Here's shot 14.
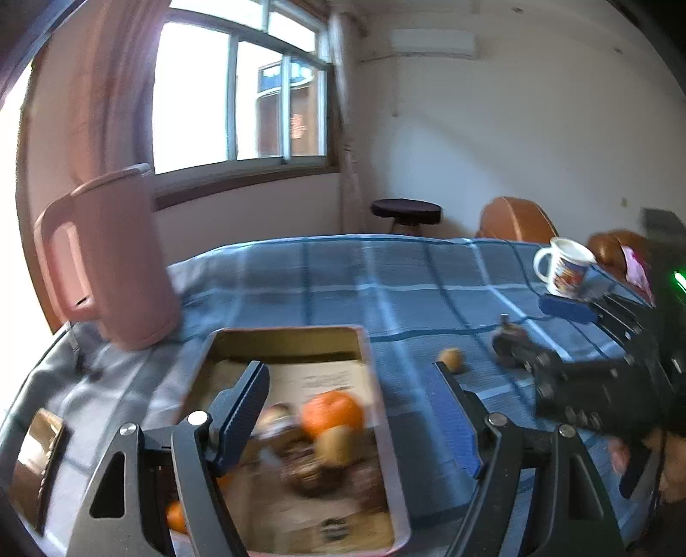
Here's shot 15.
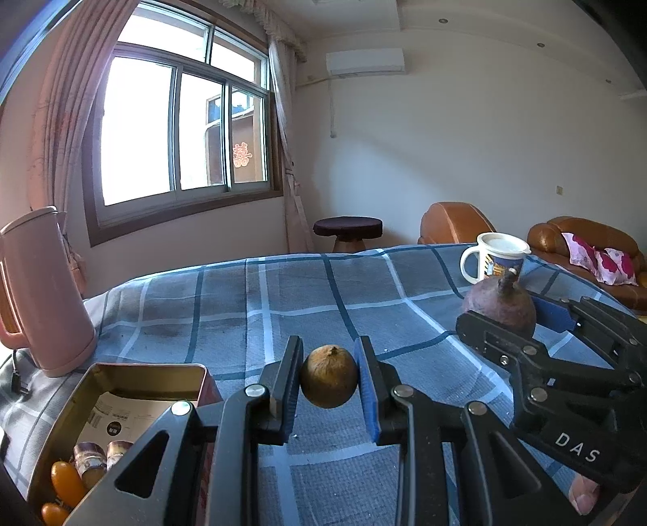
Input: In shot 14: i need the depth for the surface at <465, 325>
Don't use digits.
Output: Thirty-two centimetres
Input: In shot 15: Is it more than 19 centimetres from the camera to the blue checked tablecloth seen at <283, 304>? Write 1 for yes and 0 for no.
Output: 1
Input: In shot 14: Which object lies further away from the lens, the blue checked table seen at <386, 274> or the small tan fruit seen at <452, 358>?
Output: The blue checked table
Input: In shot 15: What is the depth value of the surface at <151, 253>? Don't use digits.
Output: One hundred three centimetres
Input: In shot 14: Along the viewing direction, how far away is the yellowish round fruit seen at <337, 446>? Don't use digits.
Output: Fourteen centimetres
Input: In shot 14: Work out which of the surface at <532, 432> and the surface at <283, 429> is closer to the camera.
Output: The surface at <532, 432>
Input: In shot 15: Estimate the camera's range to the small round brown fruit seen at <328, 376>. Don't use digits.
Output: Ten centimetres
